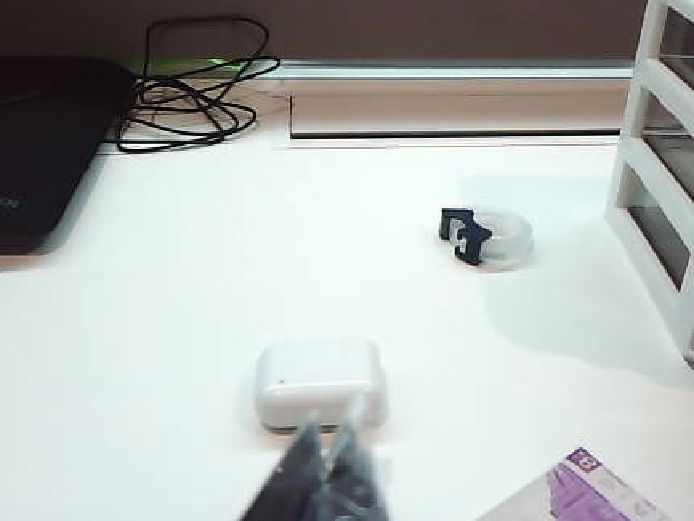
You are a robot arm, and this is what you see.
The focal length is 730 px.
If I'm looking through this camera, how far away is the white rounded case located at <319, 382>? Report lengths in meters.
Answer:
Close to 0.303 meters.
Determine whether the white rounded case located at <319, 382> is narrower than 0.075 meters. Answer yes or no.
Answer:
yes
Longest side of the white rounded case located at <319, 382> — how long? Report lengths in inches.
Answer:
around 2.1 inches
